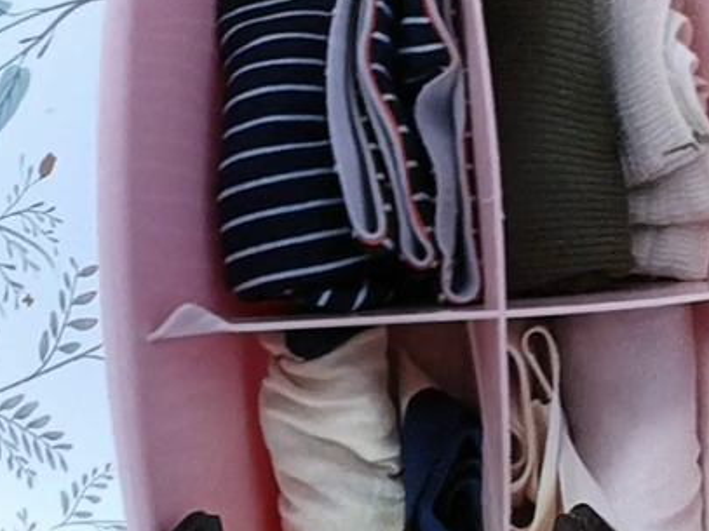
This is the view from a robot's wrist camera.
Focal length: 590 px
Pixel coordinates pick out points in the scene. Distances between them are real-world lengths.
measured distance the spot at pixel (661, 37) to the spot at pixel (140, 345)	115 mm
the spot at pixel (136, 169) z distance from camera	93 mm
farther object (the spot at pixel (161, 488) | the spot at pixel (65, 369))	The spot at pixel (65, 369)
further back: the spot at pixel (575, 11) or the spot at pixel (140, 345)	The spot at pixel (575, 11)
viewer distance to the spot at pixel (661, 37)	105 mm
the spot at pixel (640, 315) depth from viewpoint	116 mm
